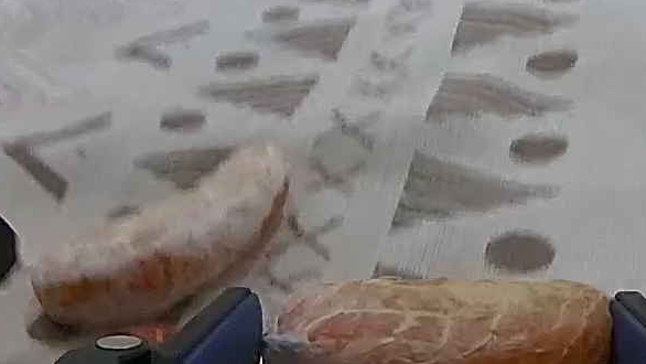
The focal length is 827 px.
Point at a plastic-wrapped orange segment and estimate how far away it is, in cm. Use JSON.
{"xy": [440, 348], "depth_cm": 12.0}
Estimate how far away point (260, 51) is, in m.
0.332
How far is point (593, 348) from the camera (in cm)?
12.2
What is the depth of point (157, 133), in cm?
28.2
